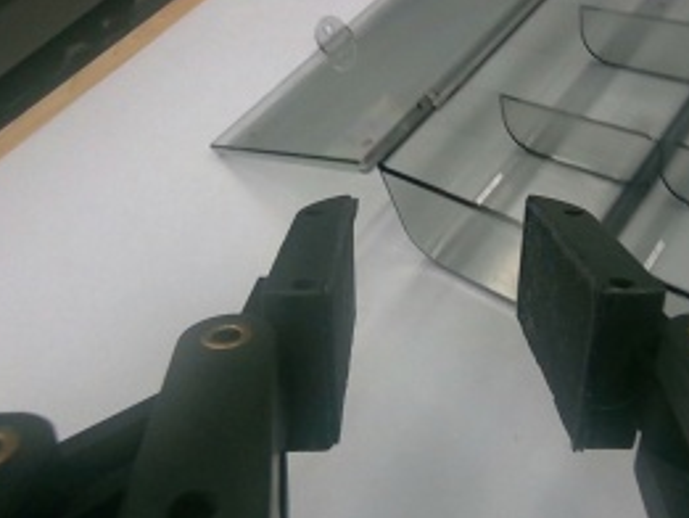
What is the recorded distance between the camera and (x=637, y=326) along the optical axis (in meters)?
0.073

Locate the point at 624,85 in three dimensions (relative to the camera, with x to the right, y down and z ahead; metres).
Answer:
(0.113, -0.070, 0.221)

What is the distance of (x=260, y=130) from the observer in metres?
0.282

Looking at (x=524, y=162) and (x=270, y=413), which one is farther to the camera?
(x=524, y=162)

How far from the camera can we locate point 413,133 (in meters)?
0.181

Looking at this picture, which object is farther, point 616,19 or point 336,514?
point 616,19

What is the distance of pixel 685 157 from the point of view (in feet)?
0.543

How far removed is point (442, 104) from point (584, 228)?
0.350 feet

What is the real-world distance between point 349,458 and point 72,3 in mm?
1783

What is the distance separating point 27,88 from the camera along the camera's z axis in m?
1.756

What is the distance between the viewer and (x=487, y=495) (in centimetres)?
14.9

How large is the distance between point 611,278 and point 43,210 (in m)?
0.292

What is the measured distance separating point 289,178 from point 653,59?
0.159 metres

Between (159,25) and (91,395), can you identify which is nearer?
(91,395)

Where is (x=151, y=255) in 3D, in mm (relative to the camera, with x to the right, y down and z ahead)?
(-81, -2, 252)

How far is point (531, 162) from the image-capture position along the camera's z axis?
0.692 ft

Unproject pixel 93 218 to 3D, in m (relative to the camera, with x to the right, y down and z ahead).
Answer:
(-0.117, -0.019, 0.282)

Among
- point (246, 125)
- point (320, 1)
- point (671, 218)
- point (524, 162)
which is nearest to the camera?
point (671, 218)

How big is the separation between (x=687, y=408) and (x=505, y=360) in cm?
10.8

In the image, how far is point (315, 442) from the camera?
0.086 metres

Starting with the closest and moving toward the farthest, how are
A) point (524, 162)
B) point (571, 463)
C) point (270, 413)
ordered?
point (270, 413)
point (571, 463)
point (524, 162)

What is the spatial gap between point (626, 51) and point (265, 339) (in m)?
0.215

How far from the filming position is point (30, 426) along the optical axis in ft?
0.215
